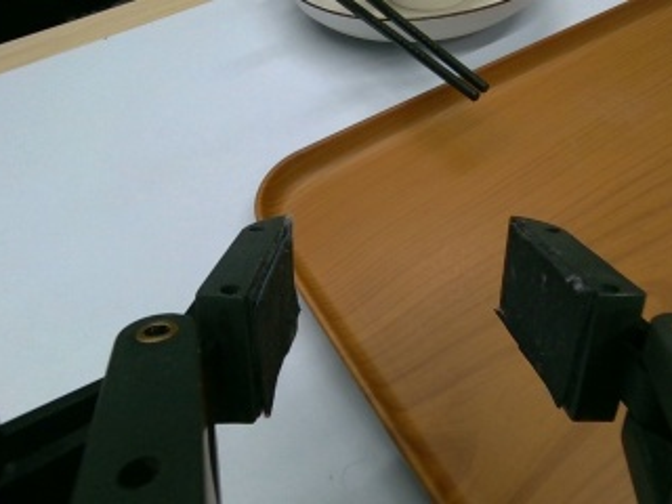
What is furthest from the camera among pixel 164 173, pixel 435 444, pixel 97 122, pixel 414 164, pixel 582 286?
pixel 97 122

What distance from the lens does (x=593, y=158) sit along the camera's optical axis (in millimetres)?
205

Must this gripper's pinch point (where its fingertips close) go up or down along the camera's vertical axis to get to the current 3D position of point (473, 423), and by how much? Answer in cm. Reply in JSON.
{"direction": "down", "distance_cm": 5.3}

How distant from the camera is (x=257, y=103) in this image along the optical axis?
10.59 inches

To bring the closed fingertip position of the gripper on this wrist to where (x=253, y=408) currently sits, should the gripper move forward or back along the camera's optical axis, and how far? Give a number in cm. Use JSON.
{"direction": "back", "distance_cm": 3.0}

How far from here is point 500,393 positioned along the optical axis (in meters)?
0.147

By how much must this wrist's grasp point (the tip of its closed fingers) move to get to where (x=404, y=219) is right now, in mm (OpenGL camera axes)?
(11, 16, -85)

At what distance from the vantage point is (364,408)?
155 mm

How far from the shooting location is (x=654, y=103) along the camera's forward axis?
22.3 centimetres

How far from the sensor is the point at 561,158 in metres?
0.206

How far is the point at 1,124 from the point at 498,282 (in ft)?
0.984

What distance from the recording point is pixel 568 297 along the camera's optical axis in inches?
3.05

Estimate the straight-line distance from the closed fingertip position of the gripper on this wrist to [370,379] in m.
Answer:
0.062

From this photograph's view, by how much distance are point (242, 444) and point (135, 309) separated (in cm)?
7.5

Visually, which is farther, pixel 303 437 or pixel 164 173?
pixel 164 173

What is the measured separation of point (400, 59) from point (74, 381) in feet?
0.783

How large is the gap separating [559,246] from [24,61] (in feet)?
1.409

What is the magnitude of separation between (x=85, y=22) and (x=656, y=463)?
0.483 m

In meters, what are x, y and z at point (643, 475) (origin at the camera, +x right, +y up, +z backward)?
(0.047, -0.034, -0.065)

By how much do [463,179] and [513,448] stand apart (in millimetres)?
117

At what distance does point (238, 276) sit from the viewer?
0.271 feet

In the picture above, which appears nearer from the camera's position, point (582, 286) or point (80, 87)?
point (582, 286)

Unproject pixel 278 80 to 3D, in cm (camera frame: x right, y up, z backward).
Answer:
(-3.4, 10.4, -28.0)

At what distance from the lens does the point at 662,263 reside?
0.166 meters

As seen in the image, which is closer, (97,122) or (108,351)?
(108,351)

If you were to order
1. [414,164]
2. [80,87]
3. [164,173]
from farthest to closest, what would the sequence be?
[80,87], [164,173], [414,164]

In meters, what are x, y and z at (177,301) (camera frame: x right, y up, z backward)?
(-0.064, -0.020, -0.192)
